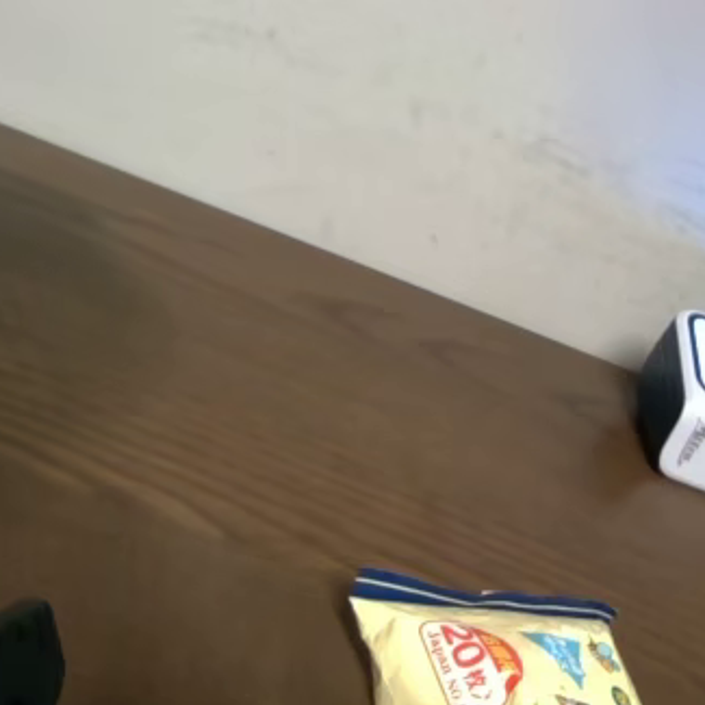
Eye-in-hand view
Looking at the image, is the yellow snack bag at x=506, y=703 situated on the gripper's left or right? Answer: Right, judging by the image.
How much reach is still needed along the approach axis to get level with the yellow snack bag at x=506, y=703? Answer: 10.6 centimeters ahead.
